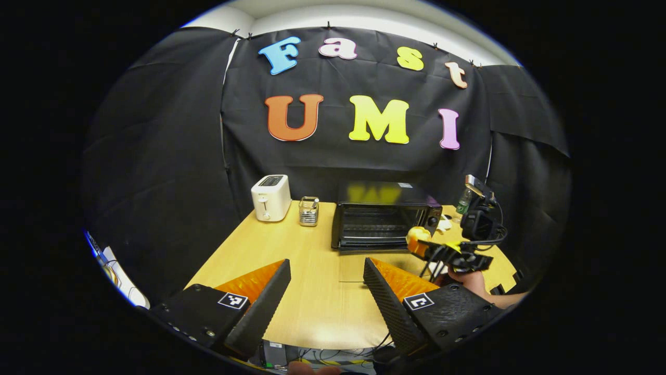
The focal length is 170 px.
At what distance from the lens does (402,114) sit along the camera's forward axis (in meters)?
0.767

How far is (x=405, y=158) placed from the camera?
2.750ft

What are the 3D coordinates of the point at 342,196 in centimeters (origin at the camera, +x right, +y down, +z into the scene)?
(2.9, 1.5, 46.7)

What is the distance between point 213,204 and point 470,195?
1.258 m

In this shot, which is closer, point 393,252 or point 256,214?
point 393,252

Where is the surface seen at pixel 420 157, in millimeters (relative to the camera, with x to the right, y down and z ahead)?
(493, -219, 825)

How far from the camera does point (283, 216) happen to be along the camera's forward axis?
63.7 cm

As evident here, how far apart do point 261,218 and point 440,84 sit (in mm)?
1261

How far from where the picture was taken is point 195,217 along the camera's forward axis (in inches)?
23.64

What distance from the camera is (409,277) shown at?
10.0 centimetres

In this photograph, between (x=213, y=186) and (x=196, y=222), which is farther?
(x=213, y=186)

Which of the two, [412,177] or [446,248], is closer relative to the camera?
[446,248]

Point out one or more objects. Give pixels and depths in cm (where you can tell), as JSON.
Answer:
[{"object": "white toaster", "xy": [271, 197], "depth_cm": 58.1}, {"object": "wire basket", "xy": [309, 211]}]

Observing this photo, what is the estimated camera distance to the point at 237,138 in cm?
73.2

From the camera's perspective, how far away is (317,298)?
1.032 ft

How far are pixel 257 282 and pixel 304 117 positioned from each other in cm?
85.8

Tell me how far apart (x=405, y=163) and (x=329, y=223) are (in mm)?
562

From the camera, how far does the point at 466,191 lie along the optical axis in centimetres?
56.3
